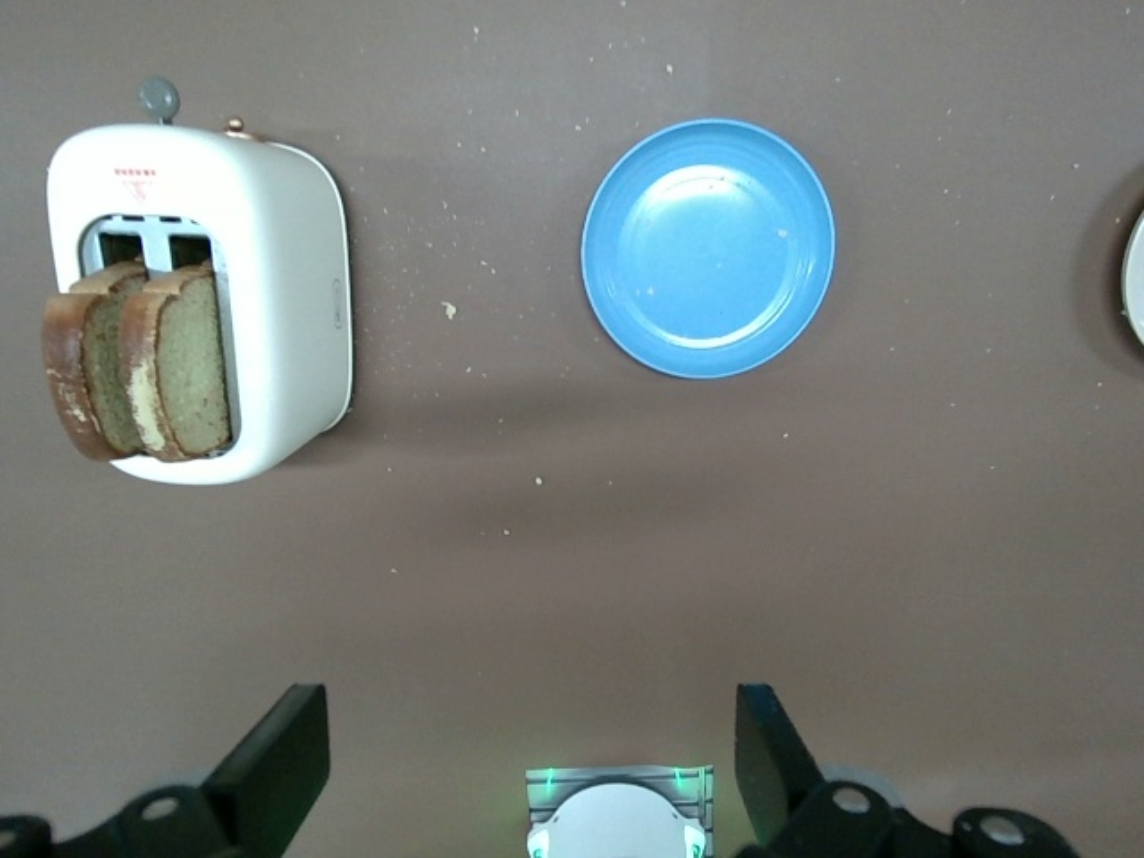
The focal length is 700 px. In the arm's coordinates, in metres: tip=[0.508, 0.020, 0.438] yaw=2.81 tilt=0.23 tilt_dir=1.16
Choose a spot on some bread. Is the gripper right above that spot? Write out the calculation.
Bread: pixel (81, 320)
Spot straight below the gripper: (574, 343)
Offset right in the image ≈ -0.253 m
Offset up in the image ≈ 0.059 m
Image right, in the arm's axes = (cos(yaw), sin(yaw)) = (cos(2.81), sin(2.81)) = (-0.946, 0.326)
Image up, in the arm's axes = (-sin(yaw), cos(yaw)) = (-0.326, -0.946)
Move = offset right * image right + offset up * image up = -0.253 * (-0.946, 0.326) + 0.059 * (-0.326, -0.946) = (0.220, -0.138) m
New position = tip + move = (0.508, 0.020) + (0.220, -0.138) = (0.728, -0.118) m
Distance to move = sqrt(0.220^2 + (-0.138)^2) = 0.260 m
Lined up (within 0.02 m)? 0.260 >= 0.02, so no
